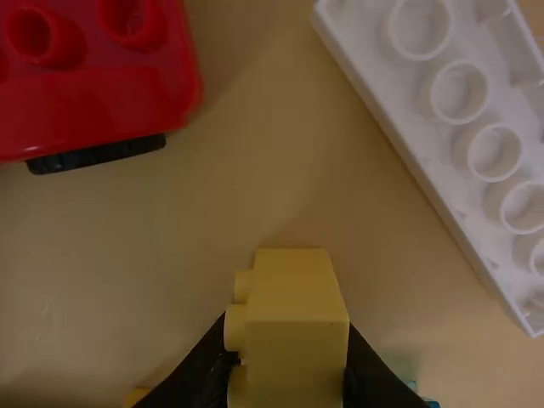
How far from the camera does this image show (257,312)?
63mm

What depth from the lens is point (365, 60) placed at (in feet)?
0.231

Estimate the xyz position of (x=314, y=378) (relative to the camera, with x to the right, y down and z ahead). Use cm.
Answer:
(0.7, 3.3, 6.4)

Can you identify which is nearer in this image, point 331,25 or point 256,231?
point 331,25

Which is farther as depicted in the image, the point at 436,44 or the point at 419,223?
the point at 419,223

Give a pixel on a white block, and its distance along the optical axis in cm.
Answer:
[450,127], 7.5 cm

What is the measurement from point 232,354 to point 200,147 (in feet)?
0.165

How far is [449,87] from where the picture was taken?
0.235 ft

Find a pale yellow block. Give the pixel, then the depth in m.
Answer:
(292,327), 0.061 m

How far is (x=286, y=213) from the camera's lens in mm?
89

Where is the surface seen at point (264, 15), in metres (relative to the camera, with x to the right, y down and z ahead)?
(-0.003, -0.044, 0.076)

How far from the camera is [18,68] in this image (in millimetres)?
61

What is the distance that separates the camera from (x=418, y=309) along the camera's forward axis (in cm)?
9.6

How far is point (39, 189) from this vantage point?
0.286 ft

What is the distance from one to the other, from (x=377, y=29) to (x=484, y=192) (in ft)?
0.148

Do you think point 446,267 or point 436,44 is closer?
point 436,44

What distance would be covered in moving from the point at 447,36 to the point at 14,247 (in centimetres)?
12.1

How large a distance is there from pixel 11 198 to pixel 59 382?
6.0 centimetres

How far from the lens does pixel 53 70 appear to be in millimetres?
60
